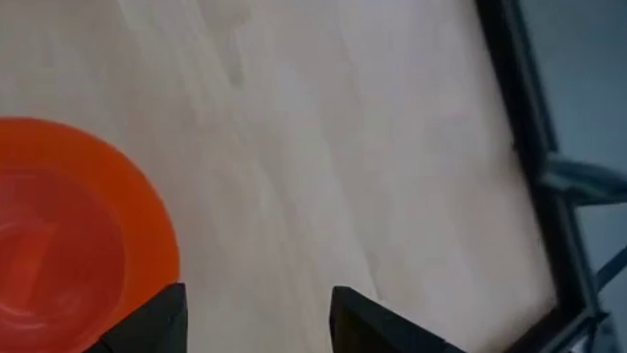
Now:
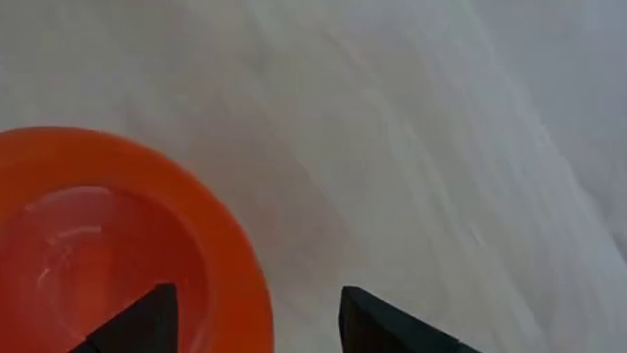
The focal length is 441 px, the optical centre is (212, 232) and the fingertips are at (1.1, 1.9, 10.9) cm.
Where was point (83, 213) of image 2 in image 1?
[24, 197]
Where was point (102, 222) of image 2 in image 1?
[38, 208]
